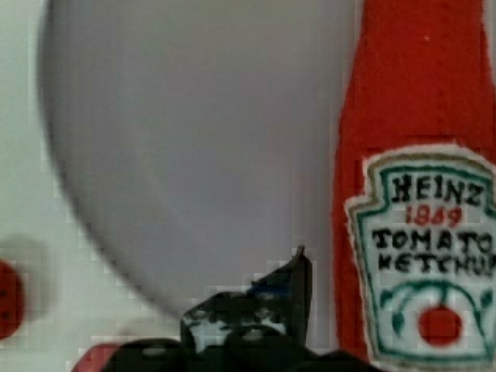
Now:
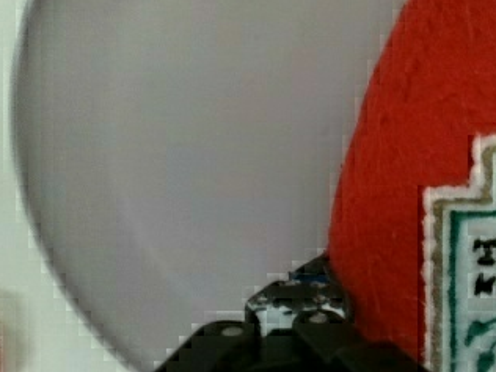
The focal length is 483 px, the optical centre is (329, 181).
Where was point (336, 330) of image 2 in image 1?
on the gripper
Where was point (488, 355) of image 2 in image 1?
moved
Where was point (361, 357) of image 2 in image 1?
on the gripper
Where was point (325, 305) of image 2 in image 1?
on the gripper
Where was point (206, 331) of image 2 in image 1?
on the gripper
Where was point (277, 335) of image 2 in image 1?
on the gripper
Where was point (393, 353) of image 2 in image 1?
on the gripper
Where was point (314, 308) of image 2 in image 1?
on the gripper
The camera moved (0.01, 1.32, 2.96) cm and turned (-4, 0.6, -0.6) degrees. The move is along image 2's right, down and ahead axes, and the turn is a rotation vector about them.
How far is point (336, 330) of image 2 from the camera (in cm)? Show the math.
Match in image 1: it moves with the camera, so can't triangulate
Estimated depth ≈ 10.4 cm
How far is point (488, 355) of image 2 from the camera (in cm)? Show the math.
Match in image 1: it moved, so can't triangulate
Estimated depth ≈ 11.8 cm
